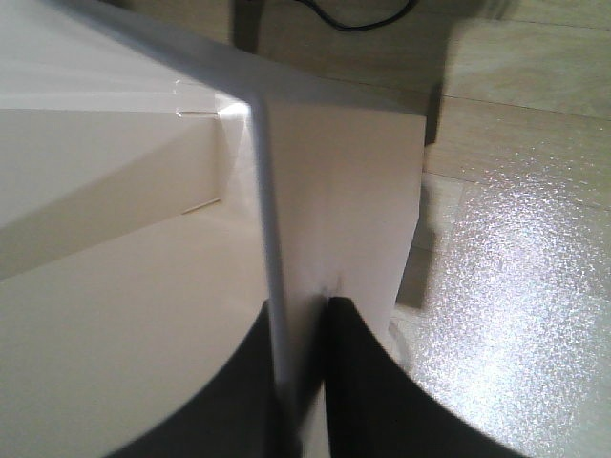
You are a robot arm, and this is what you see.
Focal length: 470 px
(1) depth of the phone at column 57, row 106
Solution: The camera can't see the phone from here.
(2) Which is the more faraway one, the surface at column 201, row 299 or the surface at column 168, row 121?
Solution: That's the surface at column 168, row 121.
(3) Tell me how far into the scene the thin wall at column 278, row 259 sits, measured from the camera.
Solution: I'd say 92 mm.
